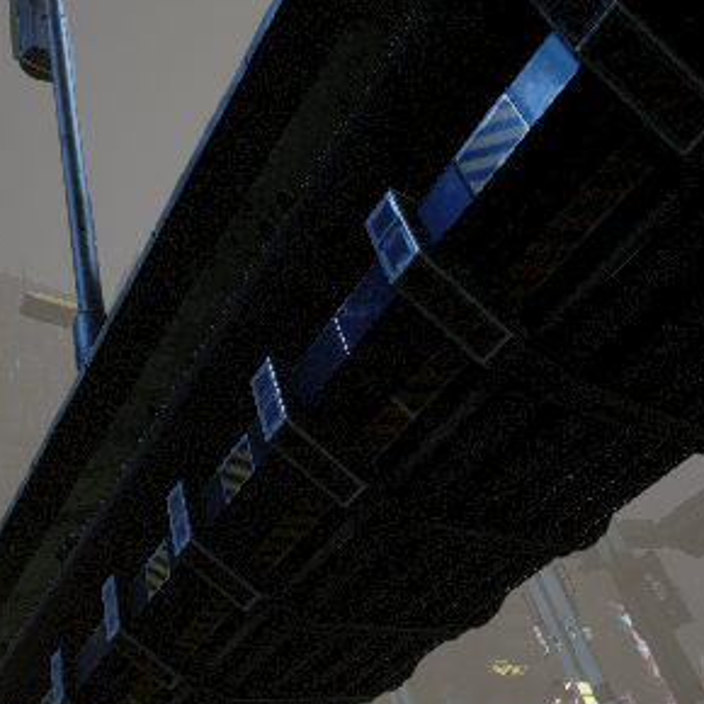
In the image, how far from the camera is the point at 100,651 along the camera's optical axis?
652cm

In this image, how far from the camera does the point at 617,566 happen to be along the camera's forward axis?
5466cm

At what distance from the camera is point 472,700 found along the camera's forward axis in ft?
231

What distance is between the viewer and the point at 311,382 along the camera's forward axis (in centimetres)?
485

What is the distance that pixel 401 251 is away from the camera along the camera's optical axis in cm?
423

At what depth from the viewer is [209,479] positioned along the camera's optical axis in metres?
5.64

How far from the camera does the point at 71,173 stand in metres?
9.74

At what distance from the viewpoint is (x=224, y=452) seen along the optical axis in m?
5.83

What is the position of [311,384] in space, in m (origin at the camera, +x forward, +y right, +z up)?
(4.85, -0.24, -0.24)

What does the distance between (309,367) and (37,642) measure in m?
4.66

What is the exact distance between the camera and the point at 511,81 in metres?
4.35

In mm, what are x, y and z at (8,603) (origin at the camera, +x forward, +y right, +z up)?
(7846, -3593, -2661)

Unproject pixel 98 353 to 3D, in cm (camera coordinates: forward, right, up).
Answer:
(592, -188, -7)
